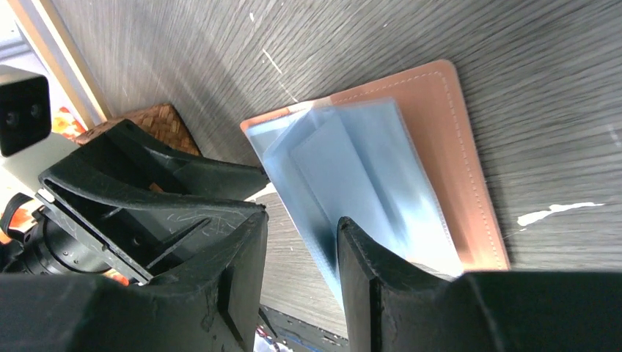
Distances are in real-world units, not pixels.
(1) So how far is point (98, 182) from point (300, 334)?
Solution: ~0.380 meters.
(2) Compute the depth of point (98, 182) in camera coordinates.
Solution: ~0.180 meters.
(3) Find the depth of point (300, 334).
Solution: ~0.465 meters.
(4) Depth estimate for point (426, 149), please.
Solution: ~0.134 meters.
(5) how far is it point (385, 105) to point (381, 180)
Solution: ~0.040 meters.
